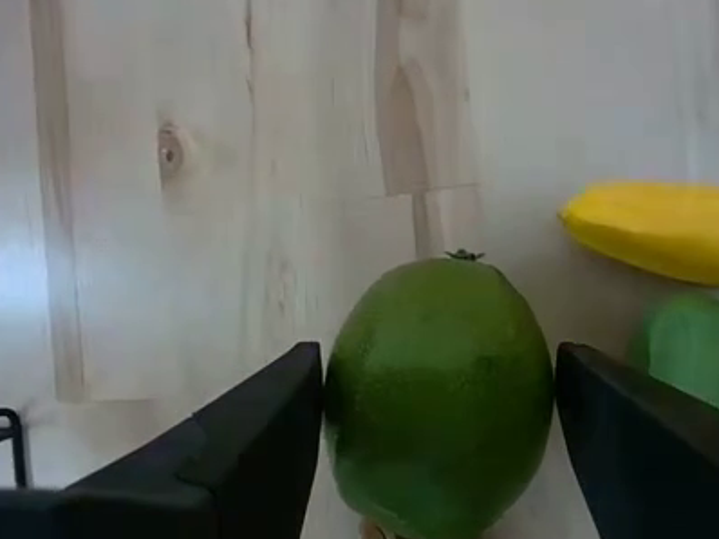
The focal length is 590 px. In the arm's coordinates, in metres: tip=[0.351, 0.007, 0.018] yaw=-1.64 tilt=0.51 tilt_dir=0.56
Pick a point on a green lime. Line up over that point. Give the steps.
Green lime: pixel (439, 398)
Spot straight below the gripper: (442, 366)
Offset right in the picture ≈ 0.002 m
Offset up in the picture ≈ -0.004 m
Picture right, in the arm's axes = (cos(yaw), sin(yaw)) = (cos(-1.64), sin(-1.64)) = (-0.069, -0.998)
Picture up, in the arm's axes = (-sin(yaw), cos(yaw)) = (0.998, -0.069)
Move = offset right × picture right + offset up × picture up = 0.002 × (-0.069, -0.998) + (-0.004) × (0.998, -0.069) = (-0.004, -0.002) m
Target = tip + move = (0.351, 0.007) + (-0.004, -0.002) = (0.347, 0.005) m
Length of the move = √((-0.004)² + (-0.002)²) = 0.004 m
Already lined up (within 0.02 m)? 0.004 < 0.02, so yes
